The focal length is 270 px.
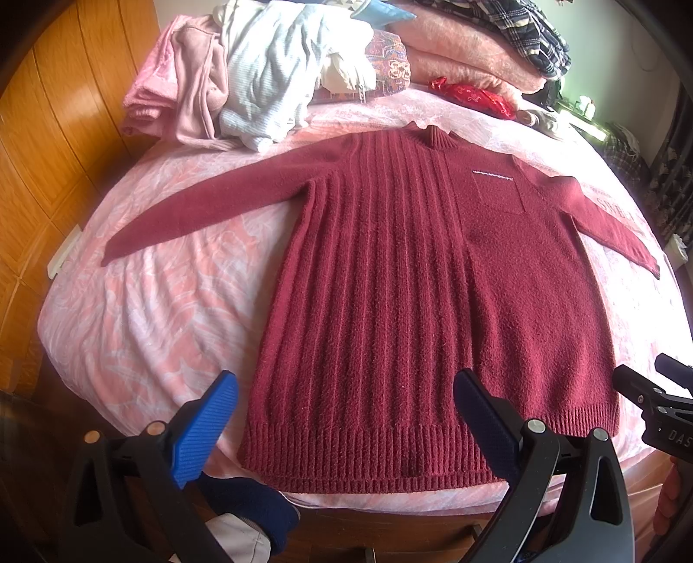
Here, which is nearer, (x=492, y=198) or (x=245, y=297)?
(x=245, y=297)

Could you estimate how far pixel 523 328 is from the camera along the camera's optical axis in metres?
0.266

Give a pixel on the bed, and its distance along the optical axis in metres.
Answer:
[142,312], 0.305 metres

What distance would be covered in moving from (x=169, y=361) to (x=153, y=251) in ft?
0.695

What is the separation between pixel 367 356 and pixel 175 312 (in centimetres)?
25.7

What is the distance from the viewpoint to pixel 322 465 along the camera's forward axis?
0.674 feet

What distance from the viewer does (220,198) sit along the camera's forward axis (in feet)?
1.312

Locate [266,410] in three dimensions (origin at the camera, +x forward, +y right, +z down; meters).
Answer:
(0.233, -0.076, 0.112)

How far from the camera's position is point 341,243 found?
0.330m

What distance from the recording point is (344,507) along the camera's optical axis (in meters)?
0.196

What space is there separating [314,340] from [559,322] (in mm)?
316

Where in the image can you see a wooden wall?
(56, 130)

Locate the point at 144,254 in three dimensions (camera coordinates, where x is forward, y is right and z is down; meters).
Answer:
(0.361, -0.348, -0.070)

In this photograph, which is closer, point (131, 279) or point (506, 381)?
point (506, 381)

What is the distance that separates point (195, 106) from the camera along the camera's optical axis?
1.361ft

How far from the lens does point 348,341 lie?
274 millimetres

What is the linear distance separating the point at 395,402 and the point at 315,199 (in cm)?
29.0

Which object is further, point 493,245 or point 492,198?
point 492,198

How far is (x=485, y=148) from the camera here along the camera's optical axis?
45.6cm
